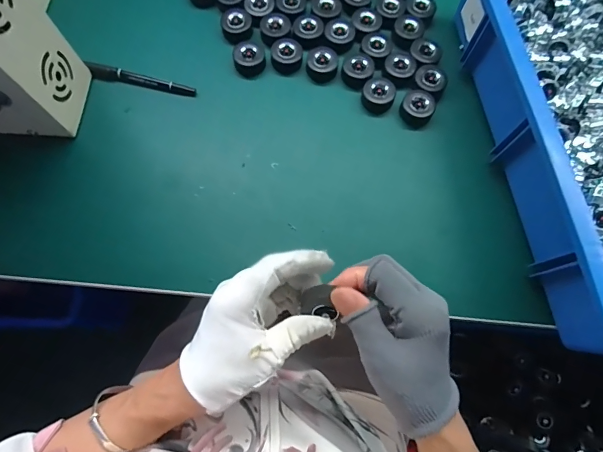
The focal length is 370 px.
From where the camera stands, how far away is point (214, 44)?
450mm

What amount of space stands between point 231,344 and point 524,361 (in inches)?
19.70

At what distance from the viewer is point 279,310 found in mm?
322

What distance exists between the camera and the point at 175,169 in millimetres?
436

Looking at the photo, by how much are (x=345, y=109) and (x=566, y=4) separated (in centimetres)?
24.4

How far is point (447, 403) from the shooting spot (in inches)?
10.51

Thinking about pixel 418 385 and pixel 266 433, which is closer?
pixel 418 385

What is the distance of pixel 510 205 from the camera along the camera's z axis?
0.391 m

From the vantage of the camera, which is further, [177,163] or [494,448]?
[494,448]

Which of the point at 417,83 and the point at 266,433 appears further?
the point at 417,83

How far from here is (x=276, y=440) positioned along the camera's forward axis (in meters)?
0.318

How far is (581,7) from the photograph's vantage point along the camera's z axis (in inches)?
15.20

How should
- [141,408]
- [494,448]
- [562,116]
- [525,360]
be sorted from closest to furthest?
1. [141,408]
2. [562,116]
3. [494,448]
4. [525,360]

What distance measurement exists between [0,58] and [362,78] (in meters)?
0.347

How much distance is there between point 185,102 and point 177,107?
0.011 m

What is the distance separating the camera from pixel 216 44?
450 mm

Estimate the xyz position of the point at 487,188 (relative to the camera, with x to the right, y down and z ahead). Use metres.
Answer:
(0.204, -0.041, 0.401)

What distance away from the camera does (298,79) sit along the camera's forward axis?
0.446 meters

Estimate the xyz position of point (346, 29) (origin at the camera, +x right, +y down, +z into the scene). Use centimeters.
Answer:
(5.4, -23.7, 44.1)

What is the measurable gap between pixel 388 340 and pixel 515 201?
0.758 feet

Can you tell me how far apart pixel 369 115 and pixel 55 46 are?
333 millimetres

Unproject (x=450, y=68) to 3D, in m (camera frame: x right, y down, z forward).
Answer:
(0.180, -0.191, 0.445)

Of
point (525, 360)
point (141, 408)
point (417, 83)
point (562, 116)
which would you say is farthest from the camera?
point (525, 360)
